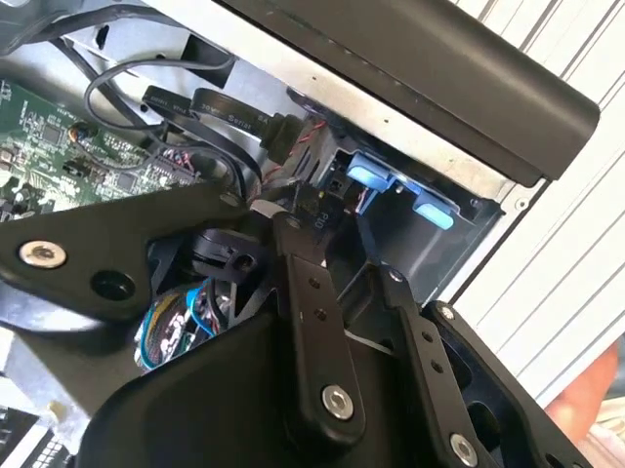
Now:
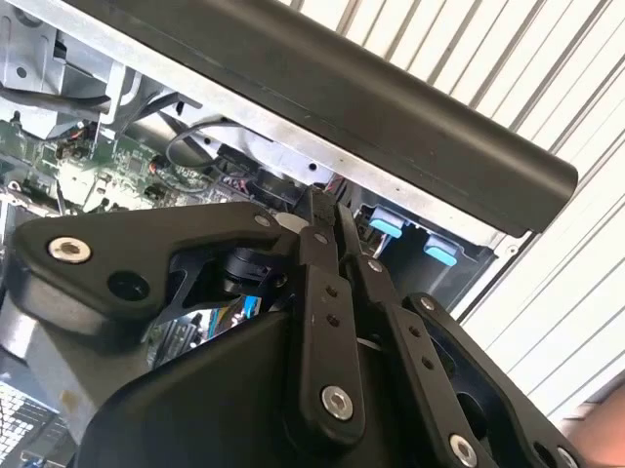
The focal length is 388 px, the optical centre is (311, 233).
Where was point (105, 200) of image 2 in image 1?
[14, 179]
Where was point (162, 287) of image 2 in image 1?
on the gripper
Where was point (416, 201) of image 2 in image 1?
[408, 138]
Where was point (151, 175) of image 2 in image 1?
[73, 146]
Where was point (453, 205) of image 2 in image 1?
[455, 143]
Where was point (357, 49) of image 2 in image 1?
out of view
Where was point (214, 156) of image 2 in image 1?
[152, 126]
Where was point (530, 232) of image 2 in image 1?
[544, 180]
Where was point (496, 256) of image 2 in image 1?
[503, 213]
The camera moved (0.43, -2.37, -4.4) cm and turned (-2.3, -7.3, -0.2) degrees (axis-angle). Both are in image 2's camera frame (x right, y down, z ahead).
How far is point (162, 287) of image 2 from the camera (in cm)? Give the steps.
Same point in image 1: it moves with the camera, so can't triangulate
Depth by eye ≈ 7.2 cm
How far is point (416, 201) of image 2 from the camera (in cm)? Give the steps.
Same point in image 1: (408, 138)
Lens distortion: small
Corrected for the turn = (408, 138) rotated by (2.3, 7.3, 0.2) degrees = (464, 117)
Shift in y = 117 - 201 = -84 px
Pixels from centre = 117 - 233 = -116 px
Depth = (focal length × move down - pixels from centre × move ahead) / shift = (388 × (-2.37) - (-116) × (-4.4)) / (-84) = (-919.56 - 510.4) / (-84) = -1429.96 / (-84) = 17.0 cm
